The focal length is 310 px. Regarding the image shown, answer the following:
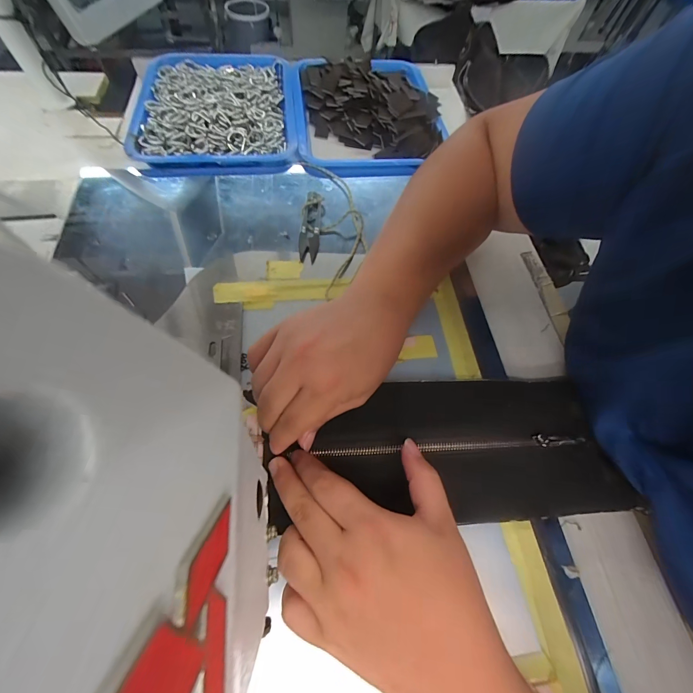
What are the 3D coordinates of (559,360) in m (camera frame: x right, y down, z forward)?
(0.230, 0.015, 0.335)

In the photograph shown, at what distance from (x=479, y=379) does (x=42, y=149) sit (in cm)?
65.5

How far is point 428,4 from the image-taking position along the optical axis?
1.404 meters

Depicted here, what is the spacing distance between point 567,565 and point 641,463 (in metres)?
0.106

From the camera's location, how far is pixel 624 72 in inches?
8.13

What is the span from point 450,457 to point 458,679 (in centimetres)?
13.1

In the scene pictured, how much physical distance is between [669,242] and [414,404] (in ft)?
0.668

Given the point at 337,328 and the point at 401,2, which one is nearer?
the point at 337,328

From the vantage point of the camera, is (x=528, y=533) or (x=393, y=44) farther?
(x=393, y=44)

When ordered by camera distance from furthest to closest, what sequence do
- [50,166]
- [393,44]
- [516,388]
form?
[393,44] → [50,166] → [516,388]

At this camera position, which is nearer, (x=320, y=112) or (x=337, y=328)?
(x=337, y=328)

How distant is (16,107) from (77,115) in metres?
0.101

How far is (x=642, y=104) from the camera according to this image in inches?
7.73

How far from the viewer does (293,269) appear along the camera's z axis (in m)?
0.341

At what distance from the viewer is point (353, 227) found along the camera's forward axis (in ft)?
1.235

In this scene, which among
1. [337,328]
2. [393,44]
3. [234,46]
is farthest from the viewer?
[234,46]

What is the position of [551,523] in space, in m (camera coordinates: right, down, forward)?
(0.165, 0.142, 0.249)

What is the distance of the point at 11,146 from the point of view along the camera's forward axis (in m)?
0.432

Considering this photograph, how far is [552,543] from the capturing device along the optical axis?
244 millimetres

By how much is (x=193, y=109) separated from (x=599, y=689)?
2.380 ft

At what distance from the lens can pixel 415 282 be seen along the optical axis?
10.51 inches

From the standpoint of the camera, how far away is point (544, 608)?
0.226 m

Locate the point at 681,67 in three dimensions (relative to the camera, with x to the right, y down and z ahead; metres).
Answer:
(0.192, -0.160, 0.177)
